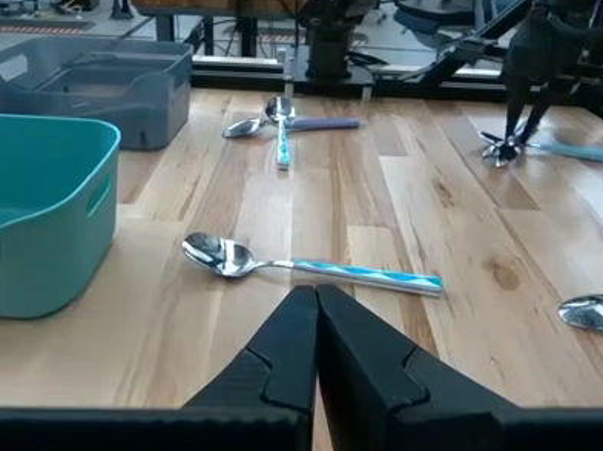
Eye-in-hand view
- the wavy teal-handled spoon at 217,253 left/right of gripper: left
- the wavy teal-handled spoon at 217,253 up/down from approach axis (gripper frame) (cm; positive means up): -8
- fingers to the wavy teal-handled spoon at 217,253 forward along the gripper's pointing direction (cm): 22
